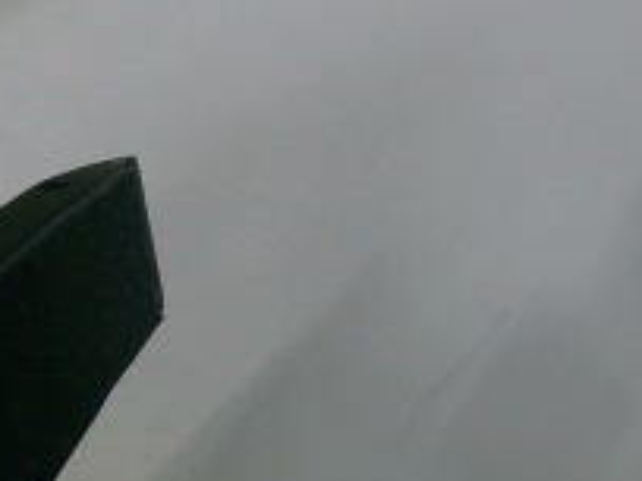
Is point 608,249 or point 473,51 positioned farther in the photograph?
point 473,51

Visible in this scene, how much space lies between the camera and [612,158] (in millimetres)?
139

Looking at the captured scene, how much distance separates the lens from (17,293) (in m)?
0.076

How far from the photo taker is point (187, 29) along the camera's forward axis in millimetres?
173

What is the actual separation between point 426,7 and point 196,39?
57 millimetres

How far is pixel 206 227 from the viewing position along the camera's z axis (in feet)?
0.483

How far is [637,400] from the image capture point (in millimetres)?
117

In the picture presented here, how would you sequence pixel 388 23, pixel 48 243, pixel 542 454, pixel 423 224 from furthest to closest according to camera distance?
pixel 388 23 > pixel 423 224 > pixel 542 454 > pixel 48 243

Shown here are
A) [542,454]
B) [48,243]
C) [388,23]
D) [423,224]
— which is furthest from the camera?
[388,23]

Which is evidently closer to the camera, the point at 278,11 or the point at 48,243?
the point at 48,243

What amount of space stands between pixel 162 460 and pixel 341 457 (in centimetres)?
3.1

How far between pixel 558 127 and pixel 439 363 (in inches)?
2.36

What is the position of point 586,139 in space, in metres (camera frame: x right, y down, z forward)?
(0.058, -0.022, 0.142)

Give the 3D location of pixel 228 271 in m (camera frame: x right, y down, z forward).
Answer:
(-0.018, 0.006, 0.142)

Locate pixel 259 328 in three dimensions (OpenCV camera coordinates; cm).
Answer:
(-1.1, 1.7, 13.5)

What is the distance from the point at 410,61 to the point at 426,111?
0.015 m

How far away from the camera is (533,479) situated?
0.114 m

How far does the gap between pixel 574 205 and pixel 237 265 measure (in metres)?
0.070

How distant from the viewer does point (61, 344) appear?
0.270ft

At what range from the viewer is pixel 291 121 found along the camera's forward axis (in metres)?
0.156

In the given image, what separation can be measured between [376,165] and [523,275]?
0.040 meters

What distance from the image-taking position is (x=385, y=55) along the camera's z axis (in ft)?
0.528

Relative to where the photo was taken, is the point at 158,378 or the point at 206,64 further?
the point at 206,64
